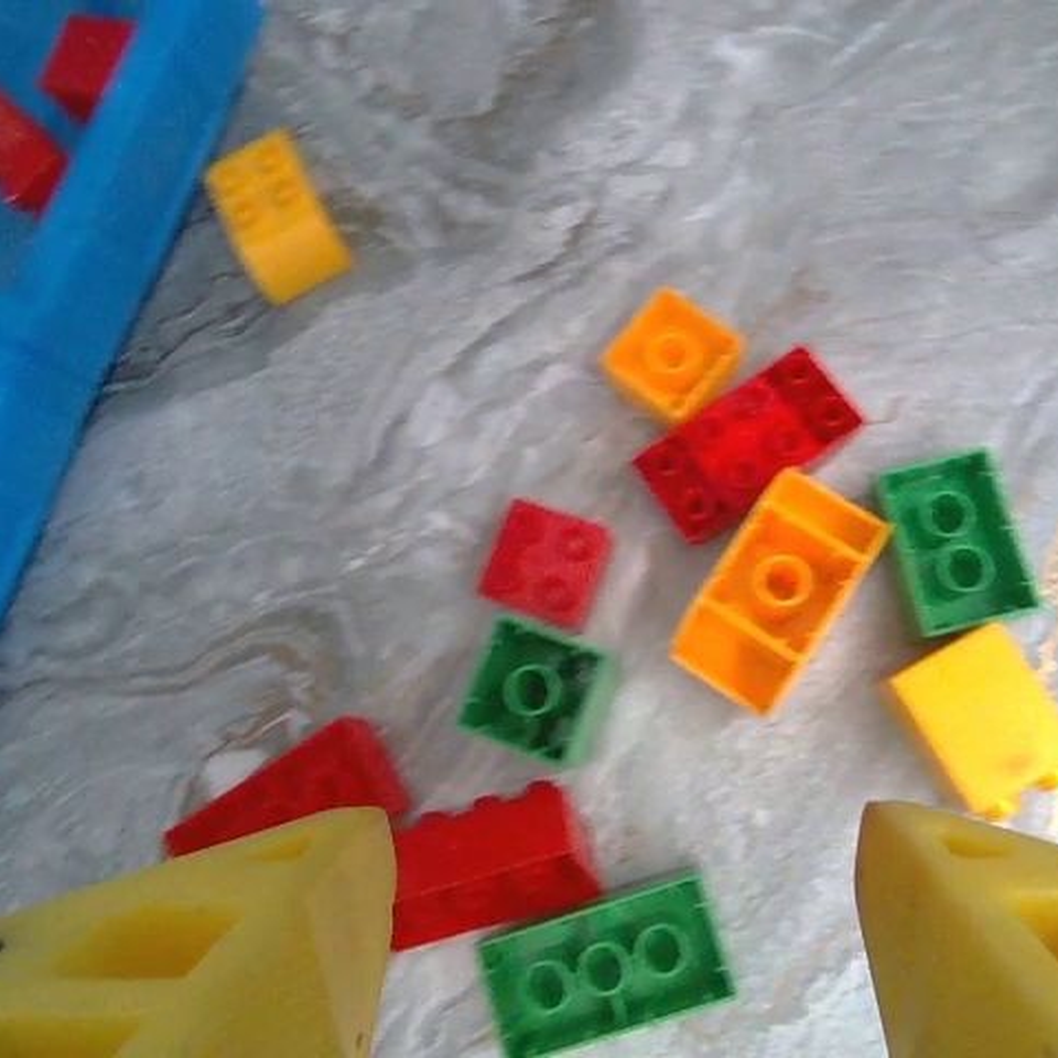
Question: Scanning upward from the bottom edge of the image, which of the yellow block located at column 285, row 241 or the green lego brick located at column 633, row 959 do you hit first?
Answer: the green lego brick

Question: In a Ken Burns effect going from the red lego located at column 501, row 860 to the yellow block located at column 285, row 241, does the view drift left or right?
Answer: left

Question: Suppose the gripper picks items starting from the bottom of the frame and working up. Which of the green lego brick located at column 633, row 959 or the yellow block located at column 285, row 241 does it pick second?
Answer: the yellow block

Question: Pushing the yellow block located at column 285, row 241 over toward the green lego brick located at column 633, row 959: right or left, camera view?
Answer: right

